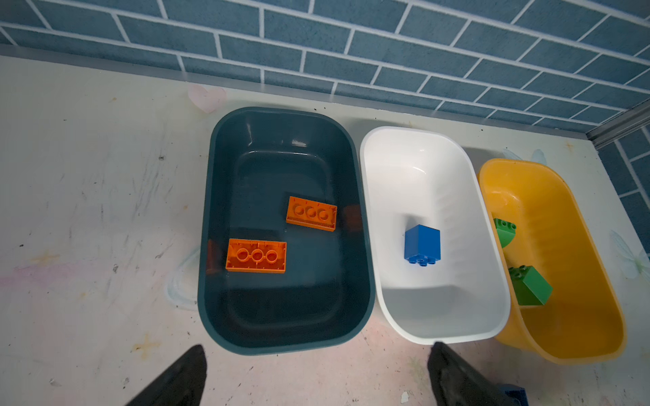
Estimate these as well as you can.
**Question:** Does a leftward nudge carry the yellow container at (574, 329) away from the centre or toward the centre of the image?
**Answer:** toward the centre

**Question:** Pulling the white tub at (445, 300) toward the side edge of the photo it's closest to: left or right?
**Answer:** right

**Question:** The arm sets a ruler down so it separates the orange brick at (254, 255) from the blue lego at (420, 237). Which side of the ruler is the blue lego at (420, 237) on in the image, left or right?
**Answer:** right

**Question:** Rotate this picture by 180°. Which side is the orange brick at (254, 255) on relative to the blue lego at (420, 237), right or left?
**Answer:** right

